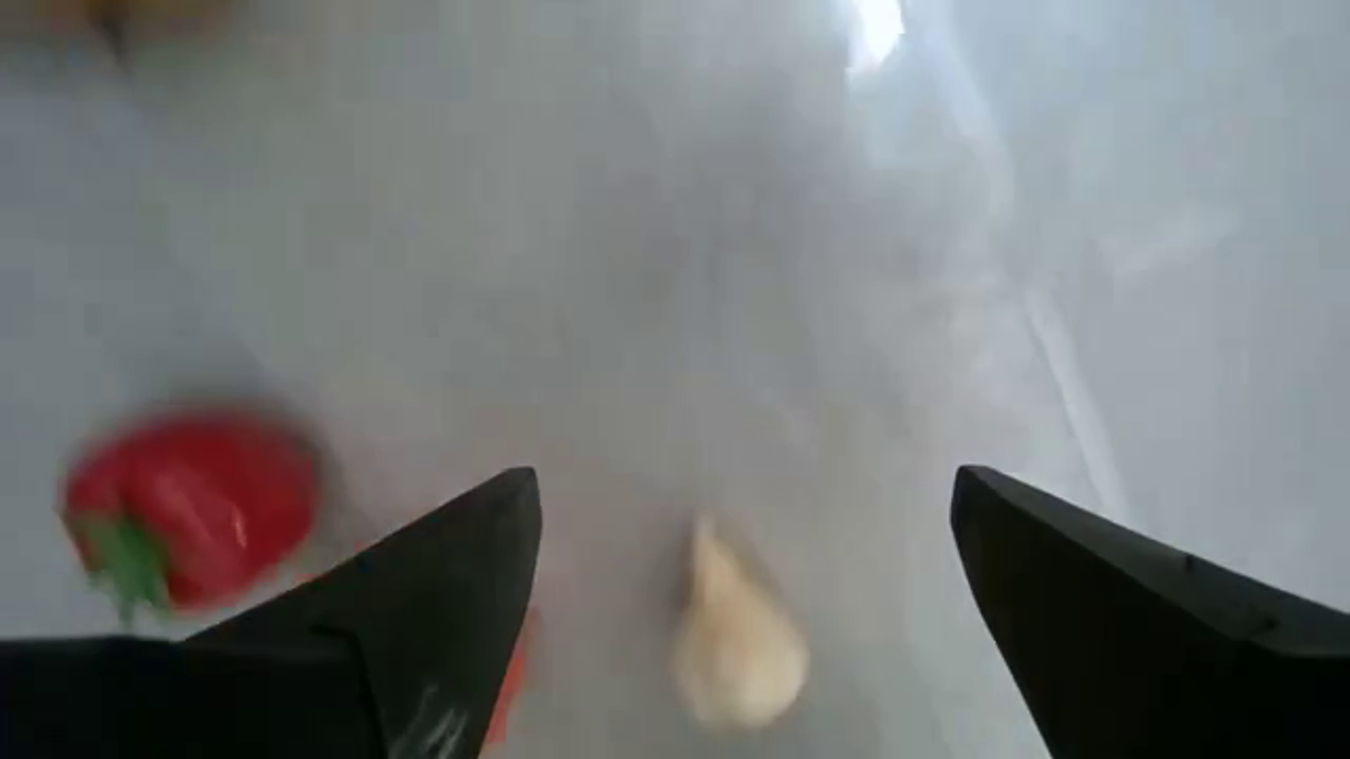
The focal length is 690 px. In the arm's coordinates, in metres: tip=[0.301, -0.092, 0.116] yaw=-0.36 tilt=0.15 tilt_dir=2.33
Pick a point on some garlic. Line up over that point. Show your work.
Garlic: pixel (737, 631)
Spot straight below the gripper: (764, 334)
Offset right in the image ≈ -0.005 m
Offset up in the image ≈ -0.093 m
Image right, in the arm's axes = (cos(yaw), sin(yaw)) = (cos(-0.36), sin(-0.36)) = (0.936, -0.352)
Image up, in the arm's axes = (-sin(yaw), cos(yaw)) = (0.352, 0.936)
Move = offset right · image right + offset up · image up = -0.005 · (0.936, -0.352) + (-0.093) · (0.352, 0.936) = (-0.037, -0.085) m
Target = tip + move = (0.301, -0.092) + (-0.037, -0.085) = (0.264, -0.177) m
Distance to move = √((-0.037)² + (-0.085)²) = 0.093 m
Already lined up (within 0.02 m)? 0.093 ≥ 0.02, so no
